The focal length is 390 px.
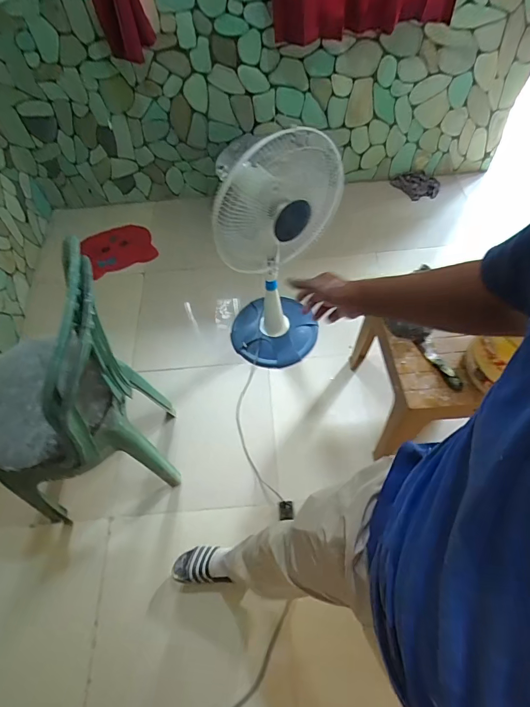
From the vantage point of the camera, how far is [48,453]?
971mm

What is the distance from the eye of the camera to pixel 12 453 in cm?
96.3

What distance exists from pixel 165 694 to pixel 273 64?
2.286 metres

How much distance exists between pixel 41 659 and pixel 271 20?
7.515ft

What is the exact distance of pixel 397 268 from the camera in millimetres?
2186

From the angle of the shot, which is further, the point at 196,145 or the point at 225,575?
the point at 196,145

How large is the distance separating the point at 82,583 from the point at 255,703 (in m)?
0.648

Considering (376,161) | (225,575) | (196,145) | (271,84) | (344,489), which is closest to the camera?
(344,489)

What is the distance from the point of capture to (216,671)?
117.1 centimetres

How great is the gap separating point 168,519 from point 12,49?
6.093ft

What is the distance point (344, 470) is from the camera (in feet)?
4.899

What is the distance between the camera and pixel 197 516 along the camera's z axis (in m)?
1.379

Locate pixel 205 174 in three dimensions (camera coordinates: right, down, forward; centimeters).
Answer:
(-32.0, -96.9, 213.1)

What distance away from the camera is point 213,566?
1.164 meters

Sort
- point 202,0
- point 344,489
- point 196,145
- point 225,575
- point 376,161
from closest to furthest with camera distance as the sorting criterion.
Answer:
point 344,489
point 225,575
point 202,0
point 196,145
point 376,161

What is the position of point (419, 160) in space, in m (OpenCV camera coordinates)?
(0.900, -1.123, 2.297)

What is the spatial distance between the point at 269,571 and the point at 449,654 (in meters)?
0.784

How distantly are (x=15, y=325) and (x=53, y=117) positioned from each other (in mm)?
947

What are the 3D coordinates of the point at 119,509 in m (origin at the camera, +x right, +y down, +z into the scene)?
(-0.550, 0.589, 1.495)

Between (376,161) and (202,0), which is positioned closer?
(202,0)

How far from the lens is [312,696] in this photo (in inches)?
44.02

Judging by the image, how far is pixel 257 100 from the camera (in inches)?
70.88

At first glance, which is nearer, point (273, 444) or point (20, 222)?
point (273, 444)
